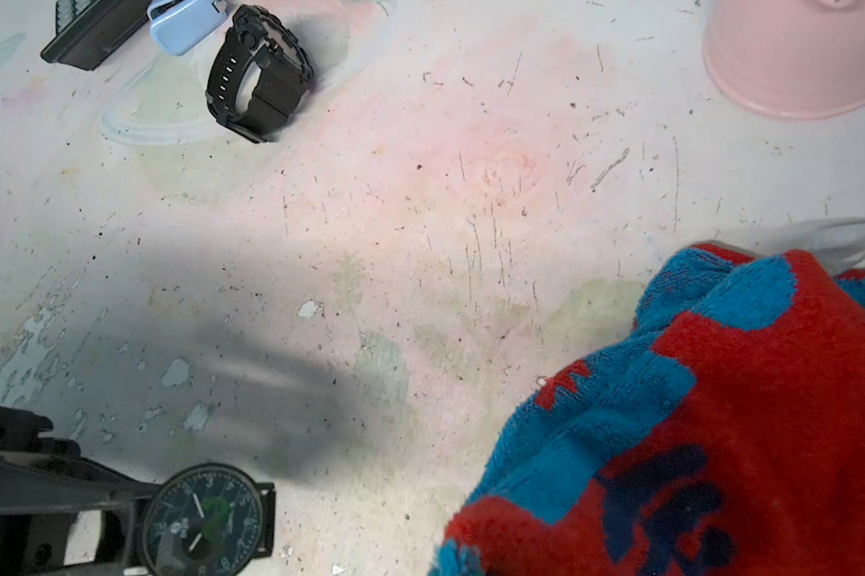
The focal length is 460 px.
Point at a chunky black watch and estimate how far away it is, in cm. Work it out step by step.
Position in the image: (259, 42)
Endpoints: (229, 128), (284, 27)
Size in pixels = sqrt((284 - 229)**2 + (128 - 27)**2) = 115 px
Real size ~ 7.4 cm
Depth = focal length * real size / size in pixels = 460 * 7.4 / 115 = 29.6 cm
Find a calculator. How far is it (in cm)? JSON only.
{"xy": [100, 11], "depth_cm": 39.3}
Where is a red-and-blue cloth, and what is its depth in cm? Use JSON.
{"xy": [799, 447], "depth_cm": 15.5}
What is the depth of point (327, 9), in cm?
35.3
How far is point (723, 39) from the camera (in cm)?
22.4
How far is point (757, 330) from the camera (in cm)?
15.9
